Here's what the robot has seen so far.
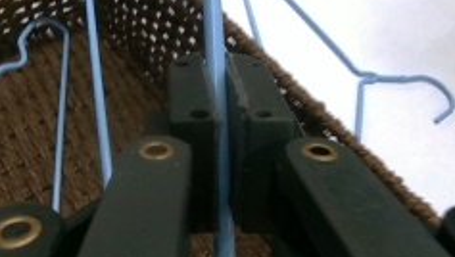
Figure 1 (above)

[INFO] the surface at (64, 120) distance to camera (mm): 299
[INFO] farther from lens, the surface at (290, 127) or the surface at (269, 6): surface at (269, 6)
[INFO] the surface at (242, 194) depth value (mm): 93
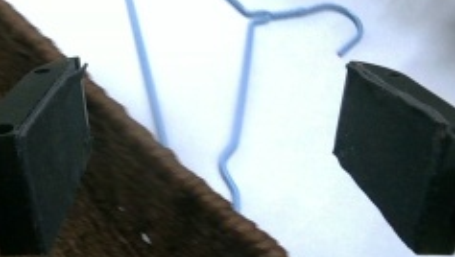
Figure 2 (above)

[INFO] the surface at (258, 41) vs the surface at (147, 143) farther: surface at (258, 41)
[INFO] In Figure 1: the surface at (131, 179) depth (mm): 70
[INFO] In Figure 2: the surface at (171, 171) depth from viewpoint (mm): 143
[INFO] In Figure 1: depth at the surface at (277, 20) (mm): 454
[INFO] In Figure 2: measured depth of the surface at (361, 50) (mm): 367
